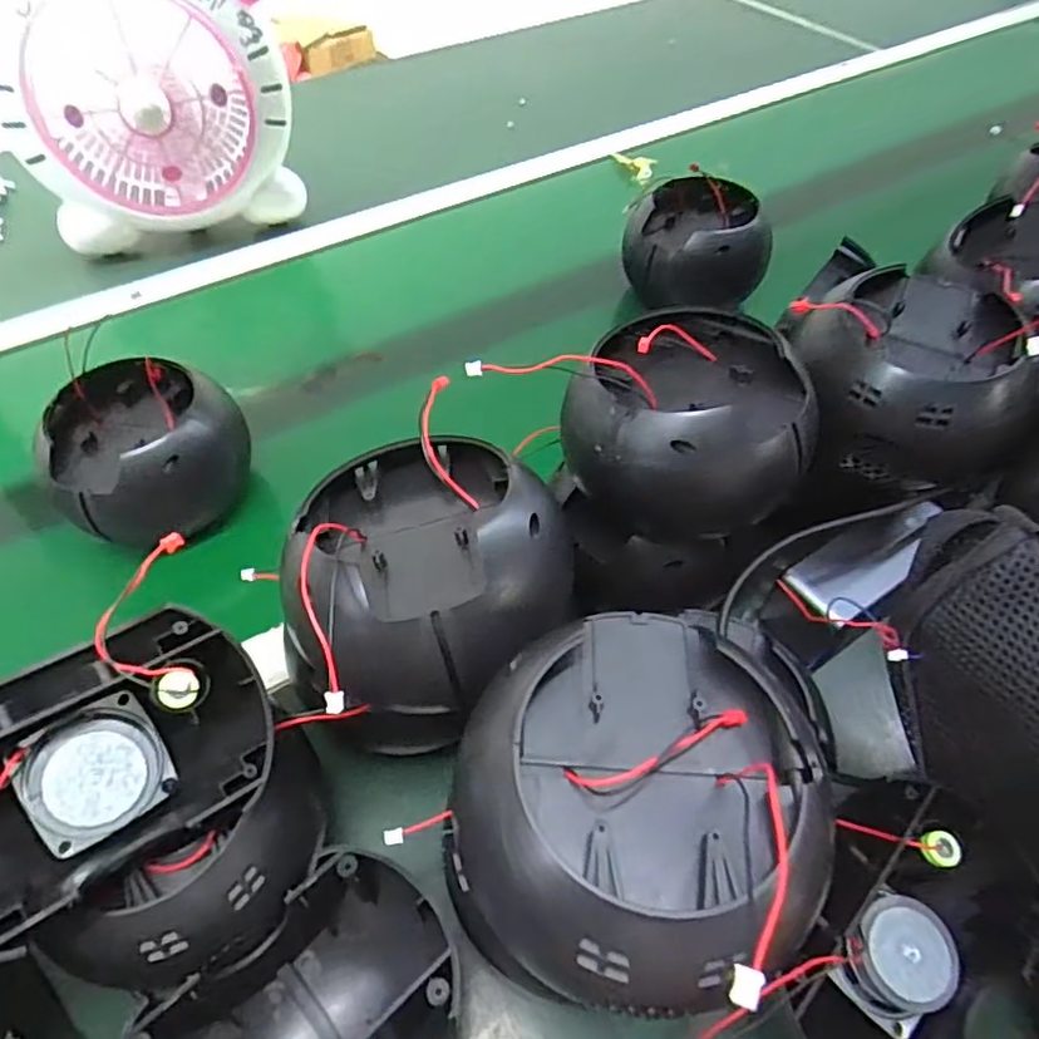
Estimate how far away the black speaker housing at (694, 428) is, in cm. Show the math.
Edge pixels: (560, 423), (817, 423)
Physical span ~ 14.4 cm
Span in pixels = 817 - 560 = 257 px
Focal length ~ 710 px
Depth = focal length * physical span / span in pixels = 710 * 14.4 / 257 = 39.8 cm
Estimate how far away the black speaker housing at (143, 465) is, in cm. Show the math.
Edge pixels: (35, 453), (251, 453)
Physical span ~ 15.2 cm
Span in pixels = 251 - 35 = 216 px
Depth = focal length * physical span / span in pixels = 710 * 15.2 / 216 = 50.0 cm
